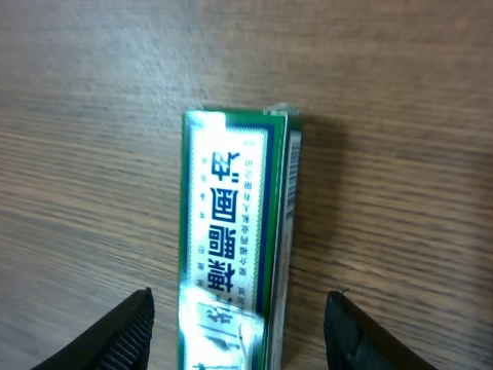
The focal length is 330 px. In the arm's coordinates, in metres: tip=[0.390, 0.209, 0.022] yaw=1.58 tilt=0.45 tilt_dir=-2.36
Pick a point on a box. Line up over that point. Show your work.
Box: at (239, 143)
Going straight down, the gripper lands at: (239, 304)
Error right in the picture ≈ 0.000 m
Error up in the picture ≈ 0.046 m
Picture right, in the arm's axes = (cos(yaw), sin(yaw)) = (cos(1.58), sin(1.58)) = (-0.009, 1.000)
Picture up, in the arm's axes = (-sin(yaw), cos(yaw)) = (-1.000, -0.009)
Move = error right × picture right + error up × picture up = 0.000 × (-0.009, 1.000) + 0.046 × (-1.000, -0.009) = (-0.046, 0.000) m
New position = tip + move = (0.390, 0.209) + (-0.046, 0.000) = (0.344, 0.209) m
Length of the move = √((-0.046)² + 0.000²) = 0.046 m
Lined up before moving (within 0.02 m)? 0.046 ≥ 0.02, so no
